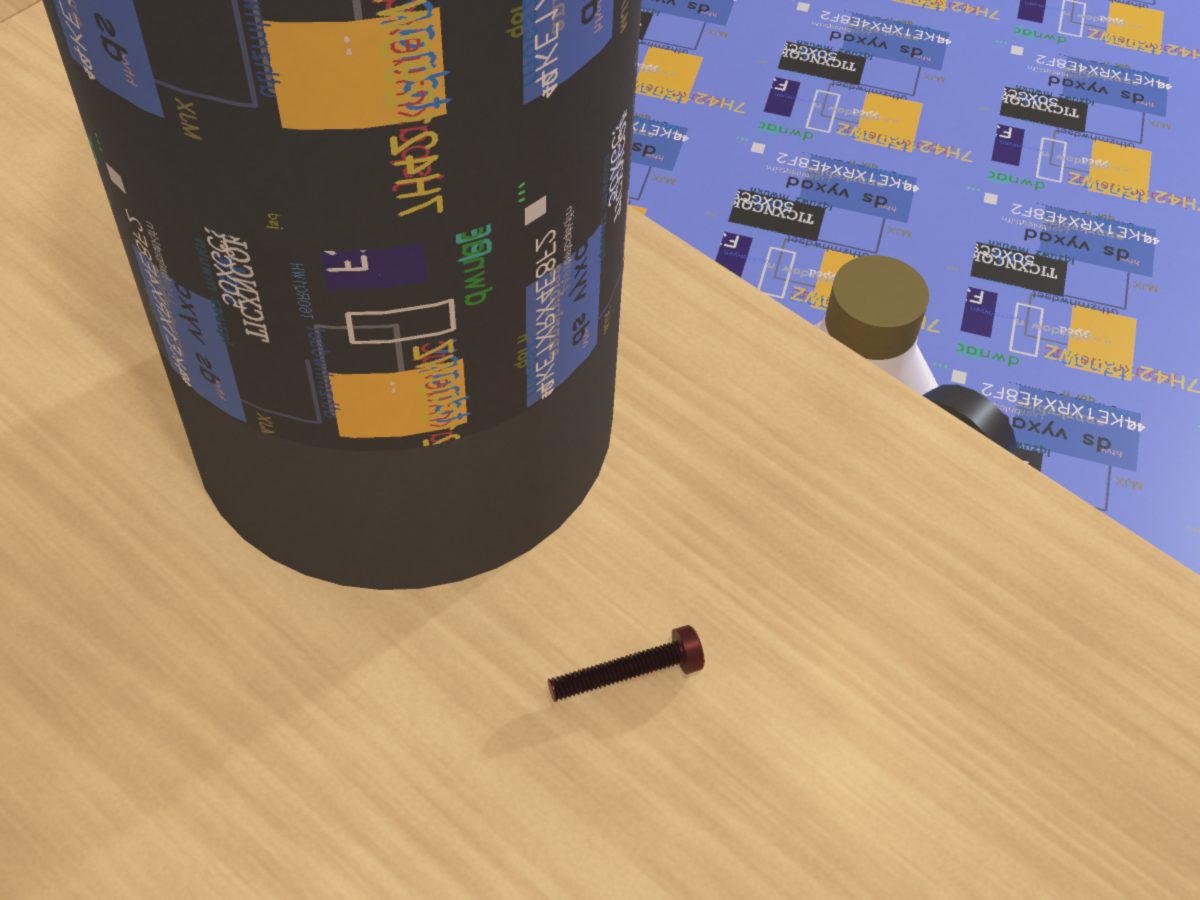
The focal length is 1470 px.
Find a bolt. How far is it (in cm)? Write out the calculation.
Pixel: (633, 665)
Endpoints: (551, 694), (701, 644)
Span in the image = √((701 − 551)² + (694 − 644)²) = 158 px
Physical span ≈ 2.5 cm
Depth = focal length × physical span / span in the image = 1470 × 2.5 / 158 = 23.3 cm
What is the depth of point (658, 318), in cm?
28.2
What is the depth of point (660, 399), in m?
0.27
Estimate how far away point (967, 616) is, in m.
0.25
